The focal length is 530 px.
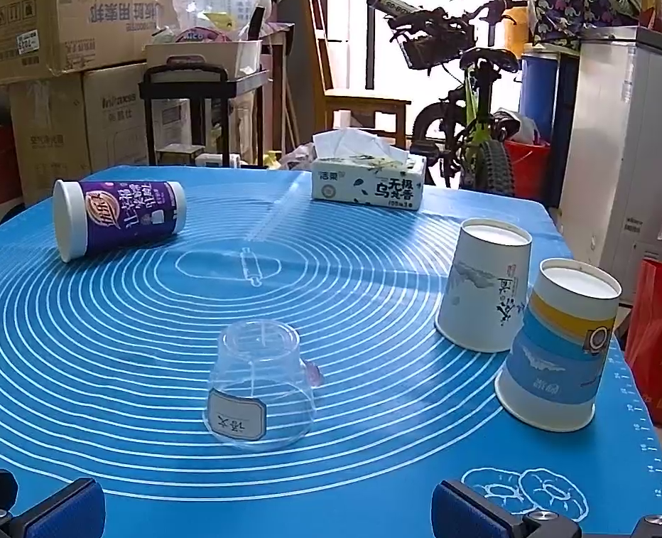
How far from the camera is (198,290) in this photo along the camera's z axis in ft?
1.425

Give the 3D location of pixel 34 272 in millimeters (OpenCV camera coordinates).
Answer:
(-288, -6, 464)

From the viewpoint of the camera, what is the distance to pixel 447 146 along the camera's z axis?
1726 millimetres

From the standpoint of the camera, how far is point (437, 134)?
6.184ft

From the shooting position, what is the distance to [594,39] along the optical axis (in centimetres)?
159.8

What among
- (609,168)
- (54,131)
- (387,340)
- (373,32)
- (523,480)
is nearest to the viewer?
(523,480)

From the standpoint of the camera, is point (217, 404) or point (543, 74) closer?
point (217, 404)

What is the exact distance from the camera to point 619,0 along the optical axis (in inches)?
60.78

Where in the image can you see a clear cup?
(262, 384)

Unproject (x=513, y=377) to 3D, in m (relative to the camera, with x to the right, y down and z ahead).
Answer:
(0.113, 0.063, 0.307)

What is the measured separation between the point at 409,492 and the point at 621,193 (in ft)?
4.705

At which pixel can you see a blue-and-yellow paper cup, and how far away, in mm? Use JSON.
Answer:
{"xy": [557, 345], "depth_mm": 280}

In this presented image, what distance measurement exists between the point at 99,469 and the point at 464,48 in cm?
167.3

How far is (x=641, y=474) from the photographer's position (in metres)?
0.257

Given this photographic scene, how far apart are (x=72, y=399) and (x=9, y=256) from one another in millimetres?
294

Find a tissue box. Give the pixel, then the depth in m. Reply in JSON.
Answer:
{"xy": [367, 179], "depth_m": 0.645}

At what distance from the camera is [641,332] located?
1.053 m

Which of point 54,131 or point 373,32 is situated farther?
point 373,32

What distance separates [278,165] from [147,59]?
990mm

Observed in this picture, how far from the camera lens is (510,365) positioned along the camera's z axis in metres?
0.312

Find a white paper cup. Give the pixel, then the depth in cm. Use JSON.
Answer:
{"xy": [483, 296], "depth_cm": 35.9}
